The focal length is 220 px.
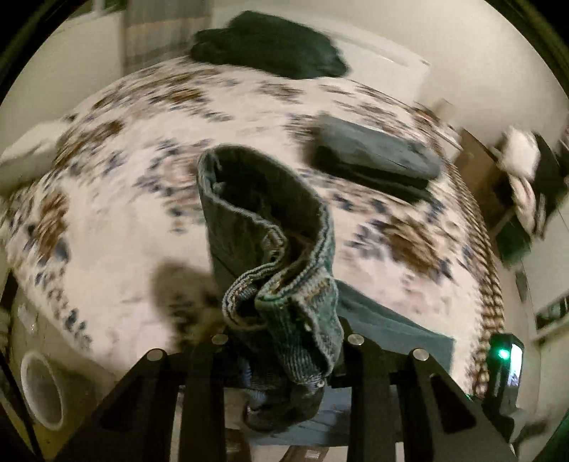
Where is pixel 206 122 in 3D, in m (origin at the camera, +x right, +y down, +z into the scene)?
(-0.204, -0.297, 0.468)

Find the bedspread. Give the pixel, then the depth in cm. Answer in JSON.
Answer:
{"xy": [124, 220], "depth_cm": 28.3}

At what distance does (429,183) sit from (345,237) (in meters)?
0.299

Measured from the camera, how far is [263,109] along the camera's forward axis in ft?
1.850

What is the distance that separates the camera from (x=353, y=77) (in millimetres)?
1251

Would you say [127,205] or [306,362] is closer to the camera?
[306,362]

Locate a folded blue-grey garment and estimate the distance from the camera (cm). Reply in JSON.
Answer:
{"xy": [376, 152], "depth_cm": 41.1}

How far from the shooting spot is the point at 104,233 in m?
0.265

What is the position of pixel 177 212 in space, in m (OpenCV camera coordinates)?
(-0.173, -0.041, 0.312)

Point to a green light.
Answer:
(503,353)

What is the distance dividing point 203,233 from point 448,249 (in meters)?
0.512

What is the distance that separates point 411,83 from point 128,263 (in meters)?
1.999

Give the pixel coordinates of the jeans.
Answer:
(391,320)

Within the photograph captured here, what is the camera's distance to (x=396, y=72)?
3.734 ft

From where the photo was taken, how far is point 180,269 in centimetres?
26.9

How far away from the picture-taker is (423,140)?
0.790m

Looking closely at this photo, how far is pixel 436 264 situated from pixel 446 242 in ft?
0.308

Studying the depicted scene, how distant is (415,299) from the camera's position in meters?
0.319

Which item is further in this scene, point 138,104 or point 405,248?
point 138,104

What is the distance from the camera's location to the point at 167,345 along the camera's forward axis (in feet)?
0.703

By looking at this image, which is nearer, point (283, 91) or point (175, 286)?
point (175, 286)
